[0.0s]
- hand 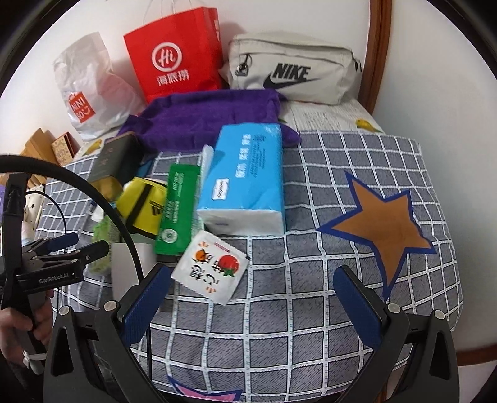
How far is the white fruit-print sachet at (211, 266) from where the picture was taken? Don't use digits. seven inches
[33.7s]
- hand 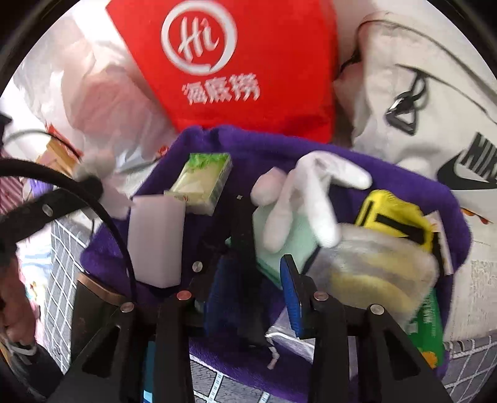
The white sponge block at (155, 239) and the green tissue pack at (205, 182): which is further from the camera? the green tissue pack
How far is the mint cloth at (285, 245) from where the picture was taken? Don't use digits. six inches
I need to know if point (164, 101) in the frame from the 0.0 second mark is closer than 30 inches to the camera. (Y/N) Y
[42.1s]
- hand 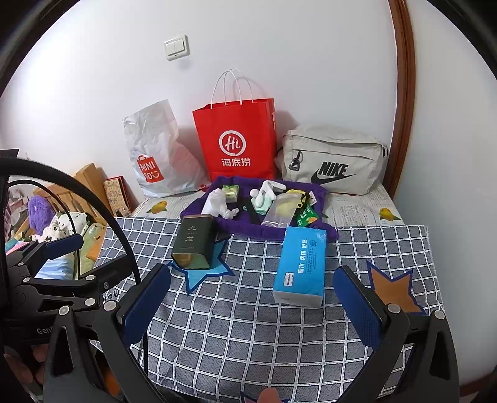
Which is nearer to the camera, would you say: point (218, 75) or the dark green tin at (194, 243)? the dark green tin at (194, 243)
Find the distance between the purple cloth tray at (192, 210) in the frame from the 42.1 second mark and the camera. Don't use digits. twenty inches
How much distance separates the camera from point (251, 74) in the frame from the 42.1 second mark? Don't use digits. twenty inches
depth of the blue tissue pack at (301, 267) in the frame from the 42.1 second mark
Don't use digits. thirteen inches
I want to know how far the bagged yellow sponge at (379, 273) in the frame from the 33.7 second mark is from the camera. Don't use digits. four inches
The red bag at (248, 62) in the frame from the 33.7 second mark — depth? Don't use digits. five inches
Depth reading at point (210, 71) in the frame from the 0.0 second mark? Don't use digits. fifteen inches
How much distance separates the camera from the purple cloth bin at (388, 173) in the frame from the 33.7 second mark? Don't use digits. six inches
